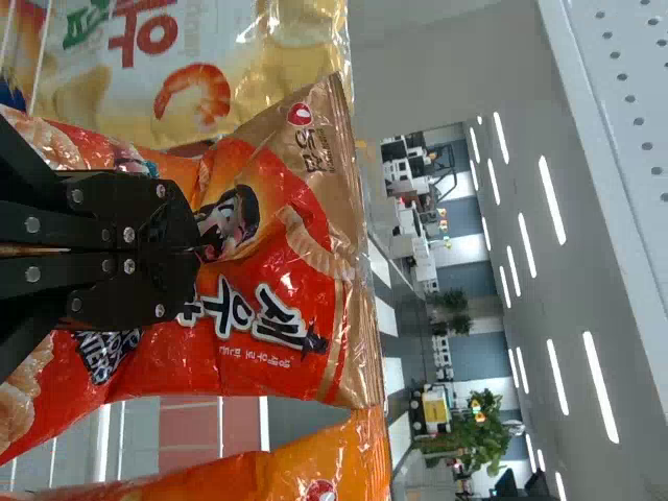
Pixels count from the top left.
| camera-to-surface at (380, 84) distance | 203.8 centimetres |
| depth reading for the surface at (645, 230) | 22.0 centimetres |
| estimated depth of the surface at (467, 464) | 570.9 centimetres |
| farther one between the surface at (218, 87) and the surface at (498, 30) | the surface at (498, 30) |
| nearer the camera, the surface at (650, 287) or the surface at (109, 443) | the surface at (650, 287) |
